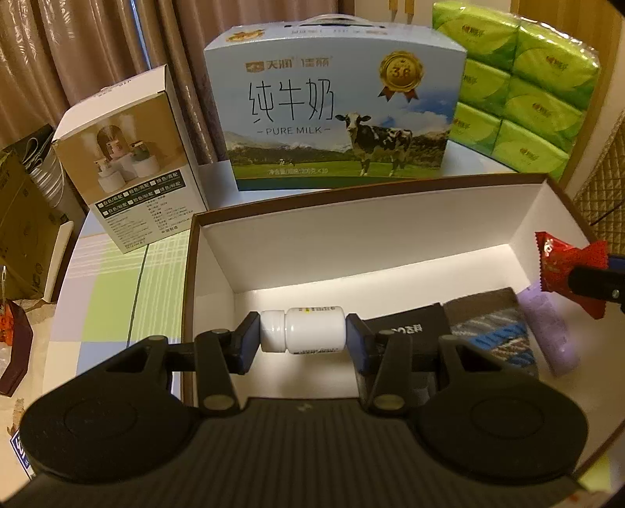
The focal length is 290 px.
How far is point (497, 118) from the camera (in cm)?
35.2
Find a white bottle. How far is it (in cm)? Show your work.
Pixel: (302, 330)
Edge pixels: (302, 307), (303, 353)
Apparent size = √((303 − 302)² + (353 − 307)²) = 46 px
Real size ≈ 2.3 cm
Distance = focal length × real size / apparent size = 290 × 2.3 / 46 = 14.5 cm
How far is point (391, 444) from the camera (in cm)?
4.6
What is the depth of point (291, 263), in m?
0.26
